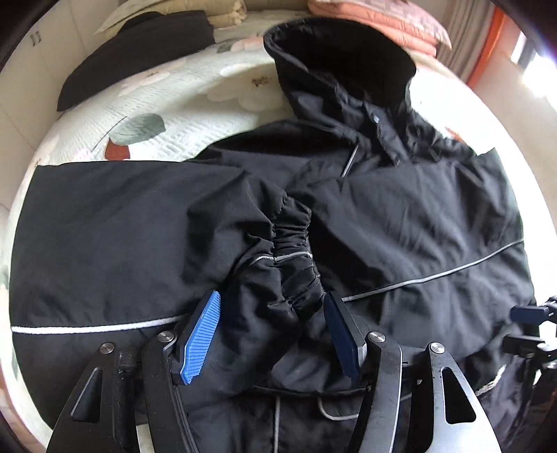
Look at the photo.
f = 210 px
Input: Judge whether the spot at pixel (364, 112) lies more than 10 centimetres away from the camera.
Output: yes
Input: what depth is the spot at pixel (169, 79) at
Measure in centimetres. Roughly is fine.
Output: 33
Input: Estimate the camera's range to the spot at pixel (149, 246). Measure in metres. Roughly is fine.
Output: 0.12
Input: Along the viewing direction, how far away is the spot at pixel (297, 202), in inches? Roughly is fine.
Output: 6
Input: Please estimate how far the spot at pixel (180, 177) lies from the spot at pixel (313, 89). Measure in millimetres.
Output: 216
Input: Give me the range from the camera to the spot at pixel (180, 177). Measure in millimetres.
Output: 143
